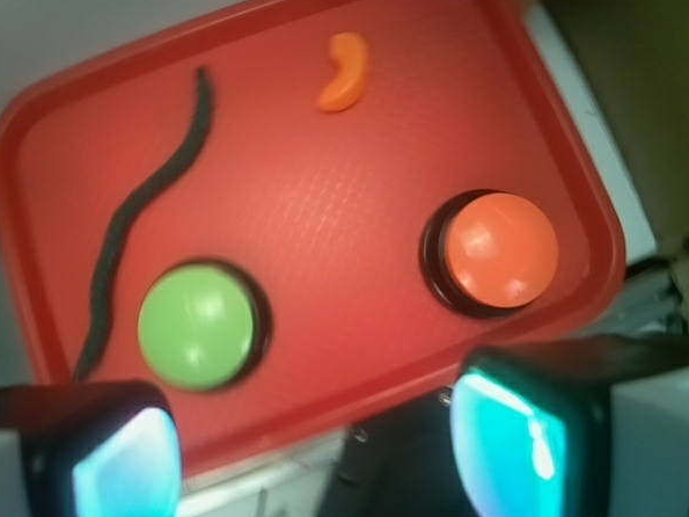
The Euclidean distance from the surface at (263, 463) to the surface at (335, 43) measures thirty centimetres.
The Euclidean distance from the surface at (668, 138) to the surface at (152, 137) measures thirty-eight centimetres.
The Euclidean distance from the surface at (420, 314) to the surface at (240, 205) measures fifteen centimetres.
